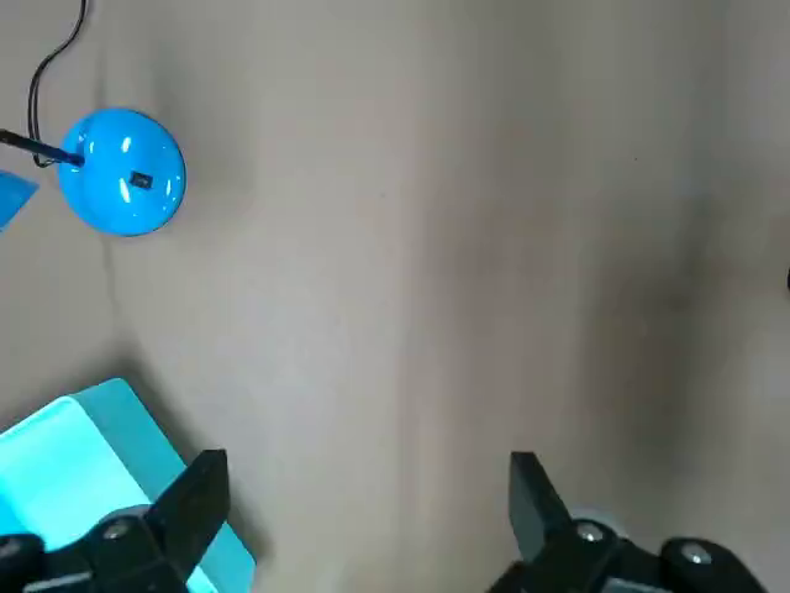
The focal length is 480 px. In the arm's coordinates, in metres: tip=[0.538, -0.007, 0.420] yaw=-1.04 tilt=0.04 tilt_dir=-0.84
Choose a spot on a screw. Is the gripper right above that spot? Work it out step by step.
Screw: pixel (693, 550)
Where the gripper would land: (382, 303)
Offset right in the picture ≈ 0.063 m
Offset up in the picture ≈ 0.012 m (measured parallel to the ground, though from here the point appears below the landing spot)
Picture right, in the arm's axes = (cos(yaw), sin(yaw)) = (cos(-1.04), sin(-1.04)) = (0.506, -0.862)
Picture up, in the arm's axes = (-sin(yaw), cos(yaw)) = (0.862, 0.506)
Move = offset right × picture right + offset up × picture up = 0.063 × (0.506, -0.862) + 0.012 × (0.862, 0.506) = (0.042, -0.048) m
Target = tip + move = (0.538, -0.007) + (0.042, -0.048) = (0.580, -0.055) m
Distance to move = √(0.042² + (-0.048)²) = 0.064 m
Lined up (within 0.02 m)? 0.064 ≥ 0.02, so no
